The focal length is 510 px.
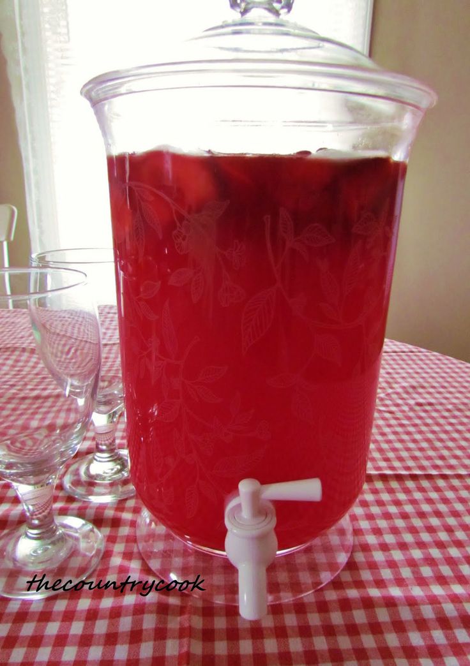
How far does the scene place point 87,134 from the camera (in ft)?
7.30

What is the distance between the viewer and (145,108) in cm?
38

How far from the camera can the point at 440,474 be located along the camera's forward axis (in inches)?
25.8

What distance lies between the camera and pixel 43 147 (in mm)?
2209

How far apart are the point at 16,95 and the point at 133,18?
0.58 meters

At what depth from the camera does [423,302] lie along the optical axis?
7.09ft

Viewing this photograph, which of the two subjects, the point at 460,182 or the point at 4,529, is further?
the point at 460,182

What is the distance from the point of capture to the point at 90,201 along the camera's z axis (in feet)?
7.59

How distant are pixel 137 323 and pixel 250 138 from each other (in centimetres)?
17

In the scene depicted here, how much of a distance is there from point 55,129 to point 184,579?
219 centimetres

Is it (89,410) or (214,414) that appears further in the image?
(89,410)

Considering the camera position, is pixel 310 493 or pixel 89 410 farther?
pixel 89 410

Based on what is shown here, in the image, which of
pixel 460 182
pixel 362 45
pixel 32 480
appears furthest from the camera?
pixel 362 45

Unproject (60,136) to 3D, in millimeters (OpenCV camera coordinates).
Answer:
(-763, -860, 2219)

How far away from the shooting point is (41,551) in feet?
1.64

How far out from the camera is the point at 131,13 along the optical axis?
6.94ft

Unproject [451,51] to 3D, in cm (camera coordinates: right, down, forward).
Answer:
(81, -105, 189)

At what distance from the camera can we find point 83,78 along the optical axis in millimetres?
2184

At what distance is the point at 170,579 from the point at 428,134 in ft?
6.73

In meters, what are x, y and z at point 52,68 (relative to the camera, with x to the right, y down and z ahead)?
(-0.77, -1.12, 2.14)

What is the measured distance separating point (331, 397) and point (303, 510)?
4.2 inches

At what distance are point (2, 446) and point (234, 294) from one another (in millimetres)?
252

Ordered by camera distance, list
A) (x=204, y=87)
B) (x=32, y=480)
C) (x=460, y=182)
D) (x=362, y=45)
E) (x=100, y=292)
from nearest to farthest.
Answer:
(x=204, y=87)
(x=32, y=480)
(x=100, y=292)
(x=460, y=182)
(x=362, y=45)
